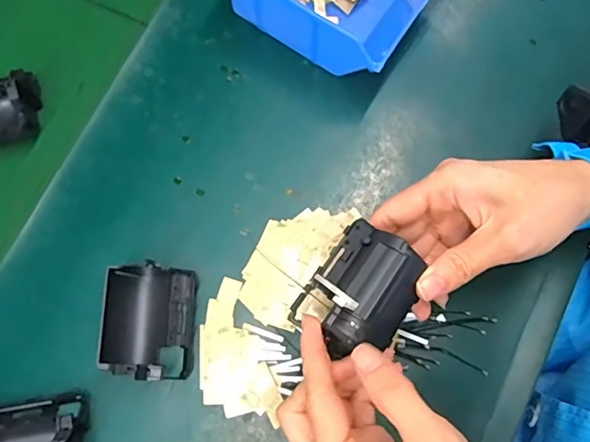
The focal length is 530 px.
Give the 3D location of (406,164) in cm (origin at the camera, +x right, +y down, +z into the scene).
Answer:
(8.2, -4.0, 38.6)

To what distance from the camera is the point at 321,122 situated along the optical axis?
0.393 m

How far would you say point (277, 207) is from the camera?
14.66 inches

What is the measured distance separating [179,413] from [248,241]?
122 mm

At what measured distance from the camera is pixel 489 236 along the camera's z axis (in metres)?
0.276

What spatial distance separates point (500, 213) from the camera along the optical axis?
0.282m

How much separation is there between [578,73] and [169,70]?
30.6cm

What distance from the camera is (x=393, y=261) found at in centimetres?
28.0

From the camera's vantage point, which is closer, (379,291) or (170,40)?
(379,291)

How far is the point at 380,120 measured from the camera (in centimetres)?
39.4

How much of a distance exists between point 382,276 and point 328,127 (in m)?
0.153

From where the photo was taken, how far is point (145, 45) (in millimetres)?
410

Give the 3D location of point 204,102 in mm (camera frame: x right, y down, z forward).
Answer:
(-66, -85, 396)

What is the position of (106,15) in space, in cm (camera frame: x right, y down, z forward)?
(-14.6, -15.8, 43.1)

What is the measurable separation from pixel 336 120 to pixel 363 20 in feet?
0.265

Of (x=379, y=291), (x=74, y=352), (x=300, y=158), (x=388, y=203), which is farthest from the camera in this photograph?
(x=300, y=158)

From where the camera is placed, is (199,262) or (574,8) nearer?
(199,262)

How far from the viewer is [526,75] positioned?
1.320 feet

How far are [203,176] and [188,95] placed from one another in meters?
0.064

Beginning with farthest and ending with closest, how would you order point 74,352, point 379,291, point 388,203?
point 74,352, point 388,203, point 379,291

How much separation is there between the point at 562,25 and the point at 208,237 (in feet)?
1.035

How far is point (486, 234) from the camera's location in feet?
0.914

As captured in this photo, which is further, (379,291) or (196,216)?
(196,216)
